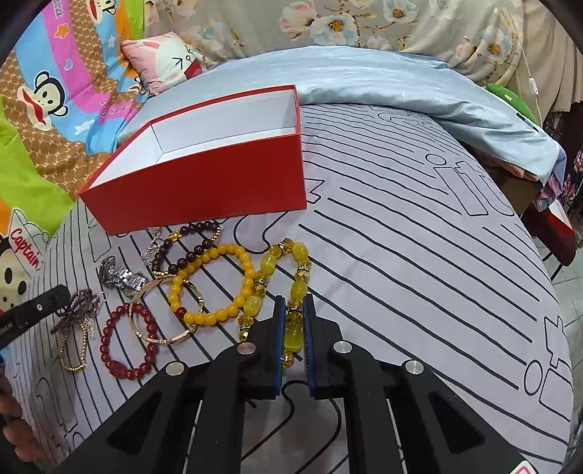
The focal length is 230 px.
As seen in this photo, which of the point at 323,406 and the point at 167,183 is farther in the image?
the point at 167,183

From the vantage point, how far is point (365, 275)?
14.3 cm

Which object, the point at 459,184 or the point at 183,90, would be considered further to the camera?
the point at 183,90

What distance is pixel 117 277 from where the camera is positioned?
150 mm

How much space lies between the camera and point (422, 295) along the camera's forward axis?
126 mm

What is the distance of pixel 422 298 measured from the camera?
0.409ft

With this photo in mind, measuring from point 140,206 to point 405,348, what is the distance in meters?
0.23

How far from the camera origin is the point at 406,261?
14.4 centimetres

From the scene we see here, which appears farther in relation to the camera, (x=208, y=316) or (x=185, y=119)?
(x=185, y=119)

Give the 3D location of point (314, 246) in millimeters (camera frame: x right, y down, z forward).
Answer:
(17, 6, 164)

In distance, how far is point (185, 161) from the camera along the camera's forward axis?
148 millimetres

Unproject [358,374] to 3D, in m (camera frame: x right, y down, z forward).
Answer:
(0.020, 0.041, 0.058)

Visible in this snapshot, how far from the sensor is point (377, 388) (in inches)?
2.04

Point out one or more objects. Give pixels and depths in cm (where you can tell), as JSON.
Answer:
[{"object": "dark purple bead strand", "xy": [78, 307]}, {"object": "chunky yellow bead bracelet", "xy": [299, 257]}, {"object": "striped grey bedspread", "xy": [406, 257], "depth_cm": 14.6}, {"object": "open red box", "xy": [204, 189], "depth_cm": 17.0}]

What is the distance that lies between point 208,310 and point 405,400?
0.419ft

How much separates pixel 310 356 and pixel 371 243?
0.11 m

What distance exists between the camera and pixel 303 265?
0.494ft

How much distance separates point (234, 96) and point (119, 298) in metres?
0.28
